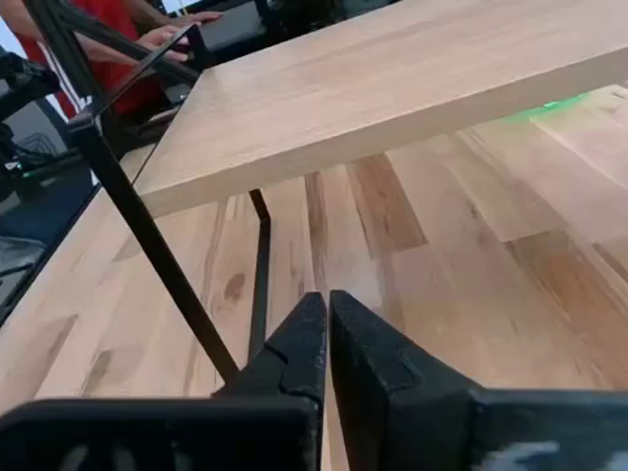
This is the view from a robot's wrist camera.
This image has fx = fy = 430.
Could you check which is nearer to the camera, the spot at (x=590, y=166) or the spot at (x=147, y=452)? the spot at (x=147, y=452)
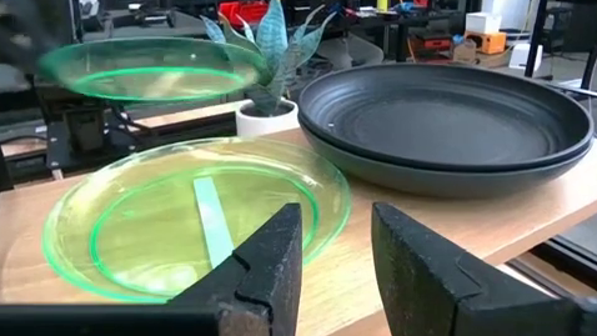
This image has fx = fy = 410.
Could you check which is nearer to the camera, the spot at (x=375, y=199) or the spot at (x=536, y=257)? the spot at (x=375, y=199)
